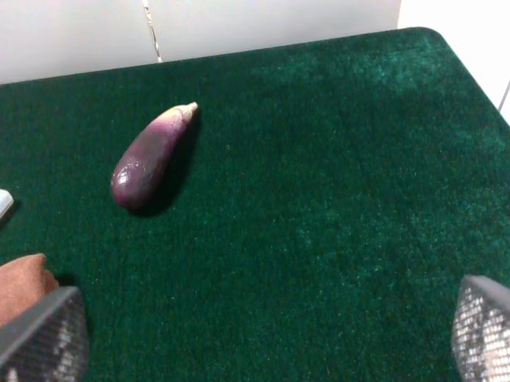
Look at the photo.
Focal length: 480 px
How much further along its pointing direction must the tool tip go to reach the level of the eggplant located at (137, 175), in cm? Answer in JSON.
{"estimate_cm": 34.5}

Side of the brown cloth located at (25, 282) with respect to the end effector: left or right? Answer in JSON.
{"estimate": "left"}

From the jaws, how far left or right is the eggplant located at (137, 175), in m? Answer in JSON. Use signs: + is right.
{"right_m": -0.117}

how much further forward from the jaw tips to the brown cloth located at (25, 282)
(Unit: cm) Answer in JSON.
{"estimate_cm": 24.1}

